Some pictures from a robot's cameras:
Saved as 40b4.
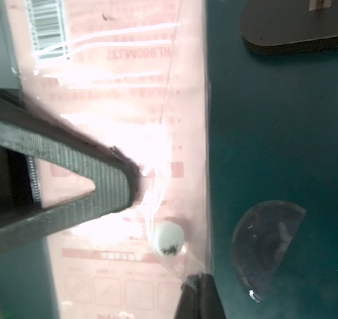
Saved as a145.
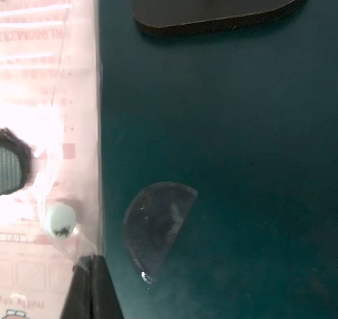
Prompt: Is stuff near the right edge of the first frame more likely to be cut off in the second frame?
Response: No.

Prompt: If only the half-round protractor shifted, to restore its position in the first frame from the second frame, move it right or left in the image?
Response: Right.

